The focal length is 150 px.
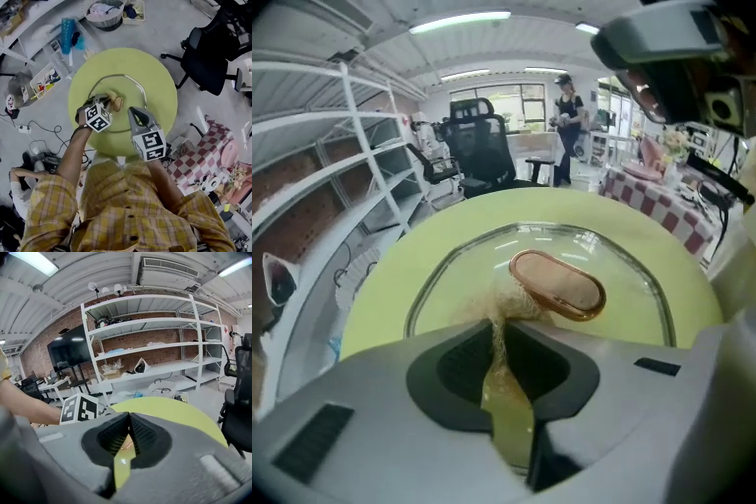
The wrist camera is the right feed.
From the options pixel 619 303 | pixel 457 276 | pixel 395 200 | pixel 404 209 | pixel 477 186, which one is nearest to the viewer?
pixel 619 303

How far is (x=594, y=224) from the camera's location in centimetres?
25.3

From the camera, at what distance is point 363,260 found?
80.4 centimetres

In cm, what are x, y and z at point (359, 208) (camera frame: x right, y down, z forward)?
(-132.3, -39.8, 100.4)

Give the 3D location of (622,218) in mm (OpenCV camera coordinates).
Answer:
(242, -67, 257)

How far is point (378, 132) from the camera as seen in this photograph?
1.427m

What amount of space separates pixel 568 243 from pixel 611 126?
4.679 metres

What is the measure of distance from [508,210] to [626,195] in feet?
2.426

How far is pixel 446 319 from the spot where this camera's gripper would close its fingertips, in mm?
88

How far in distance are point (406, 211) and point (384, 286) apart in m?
2.026

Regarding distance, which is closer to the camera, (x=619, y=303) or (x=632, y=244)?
(x=619, y=303)

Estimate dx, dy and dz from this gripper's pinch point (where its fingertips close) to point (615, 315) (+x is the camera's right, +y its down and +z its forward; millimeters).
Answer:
(125, 22, 31)

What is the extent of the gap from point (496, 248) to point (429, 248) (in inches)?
4.96

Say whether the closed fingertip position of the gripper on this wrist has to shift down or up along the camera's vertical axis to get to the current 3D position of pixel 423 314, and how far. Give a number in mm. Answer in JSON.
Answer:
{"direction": "down", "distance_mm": 28}

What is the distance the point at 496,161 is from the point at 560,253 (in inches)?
43.67

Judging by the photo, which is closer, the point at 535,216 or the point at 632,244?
the point at 632,244

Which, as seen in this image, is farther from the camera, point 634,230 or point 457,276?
point 634,230

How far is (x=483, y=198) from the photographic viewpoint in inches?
14.61

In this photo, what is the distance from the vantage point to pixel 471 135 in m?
0.888

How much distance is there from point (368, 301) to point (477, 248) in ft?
0.651

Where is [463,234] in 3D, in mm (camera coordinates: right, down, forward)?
(-75, -34, 274)

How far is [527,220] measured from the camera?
0.280m

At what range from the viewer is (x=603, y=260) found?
193 mm

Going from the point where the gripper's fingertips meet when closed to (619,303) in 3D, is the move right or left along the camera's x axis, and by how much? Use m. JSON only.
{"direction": "right", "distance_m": 0.135}

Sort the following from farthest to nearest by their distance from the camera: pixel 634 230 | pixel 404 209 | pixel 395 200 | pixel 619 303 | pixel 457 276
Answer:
pixel 395 200 → pixel 404 209 → pixel 634 230 → pixel 457 276 → pixel 619 303

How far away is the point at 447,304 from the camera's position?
0.564ft

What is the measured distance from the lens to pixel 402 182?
205.7 centimetres
